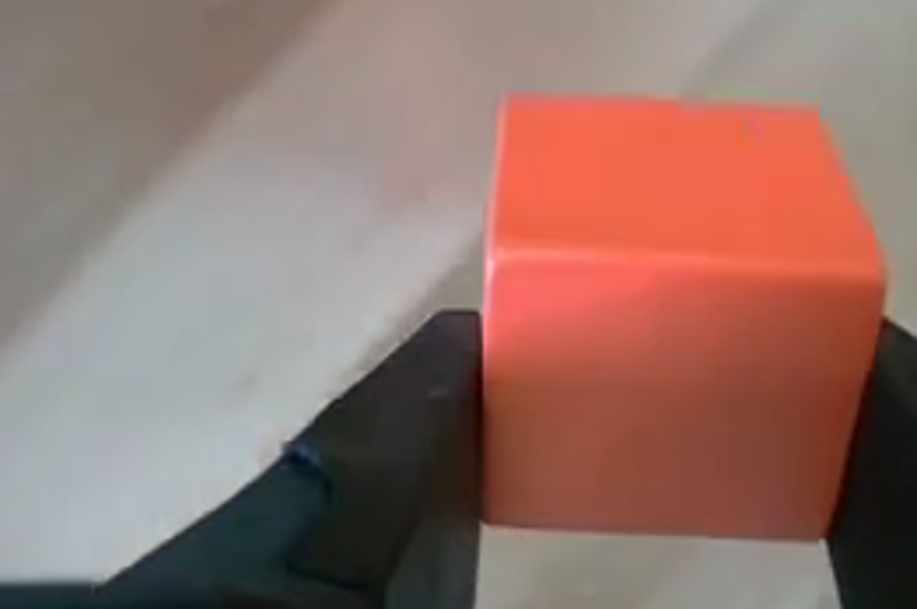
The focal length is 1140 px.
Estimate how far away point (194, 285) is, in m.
0.135
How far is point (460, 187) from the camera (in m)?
0.137
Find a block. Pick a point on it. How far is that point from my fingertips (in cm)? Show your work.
Where the fingertips would meet: at (651, 370), depth ≈ 11.0 cm
Block: at (684, 250), depth ≈ 8.7 cm
Ahead = object depth - fingertip depth = 8.7 - 11.0 = -2.3 cm
Right of the fingertips ≈ 0.0 cm
Down from the fingertips ≈ -1.3 cm
Straight-line distance = sqrt(ahead^2 + right^2 + down^2) = sqrt((-2.3)^2 + 0.0^2 + (-1.3)^2) = 2.6 cm
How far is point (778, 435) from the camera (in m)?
0.091
